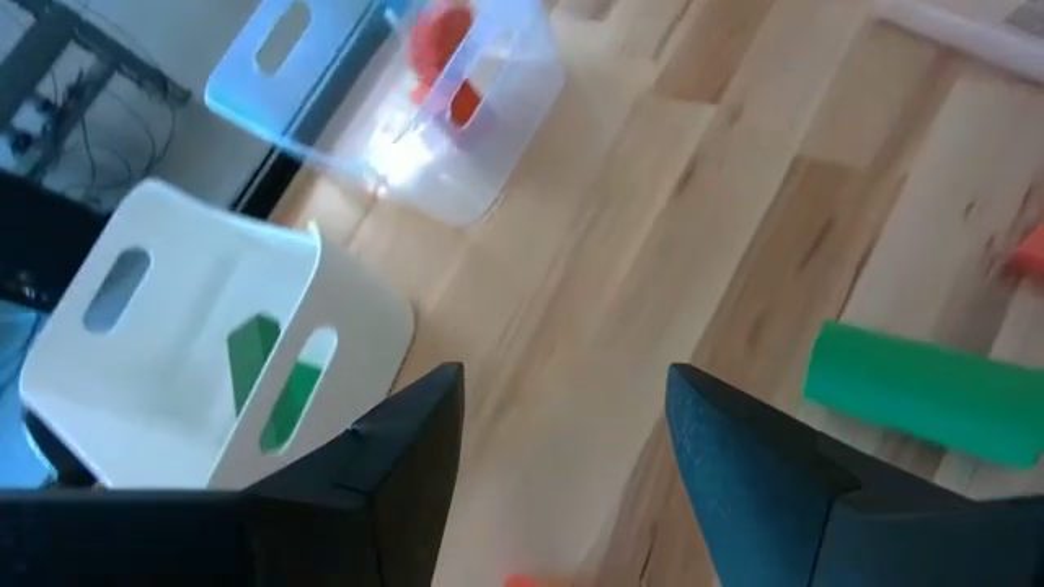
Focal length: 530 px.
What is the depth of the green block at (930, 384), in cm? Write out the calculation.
Physical size ≈ 3.0 cm
Endpoints: (918, 438), (940, 346)
Size in the image = sqrt((940 - 918)^2 + (438 - 346)^2) = 95 px
Distance = focal length * physical size / size in the image = 530 * 3.0 / 95 = 16.7 cm
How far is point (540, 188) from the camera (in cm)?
28.8
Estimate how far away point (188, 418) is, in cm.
34.0
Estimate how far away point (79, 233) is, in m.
2.364
